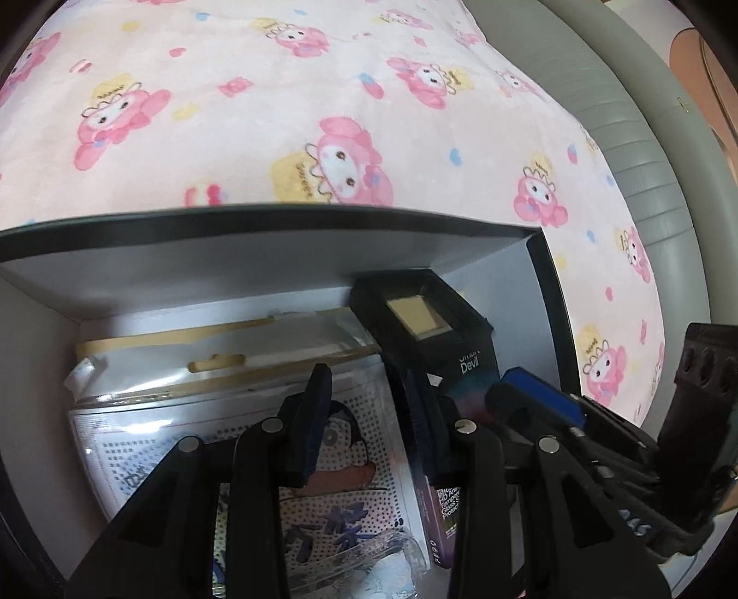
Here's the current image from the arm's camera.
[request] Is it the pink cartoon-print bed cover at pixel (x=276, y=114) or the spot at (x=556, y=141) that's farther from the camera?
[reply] the spot at (x=556, y=141)
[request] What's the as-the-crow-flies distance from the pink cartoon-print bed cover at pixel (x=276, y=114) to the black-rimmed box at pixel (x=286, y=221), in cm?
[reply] 14.9 cm
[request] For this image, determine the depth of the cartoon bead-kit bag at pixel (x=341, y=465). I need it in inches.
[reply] 4.8 in
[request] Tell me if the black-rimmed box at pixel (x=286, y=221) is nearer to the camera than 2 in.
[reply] no
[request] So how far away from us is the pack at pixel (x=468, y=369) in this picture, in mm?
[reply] 184 mm
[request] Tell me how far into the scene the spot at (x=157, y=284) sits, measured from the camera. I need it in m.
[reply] 0.089 m
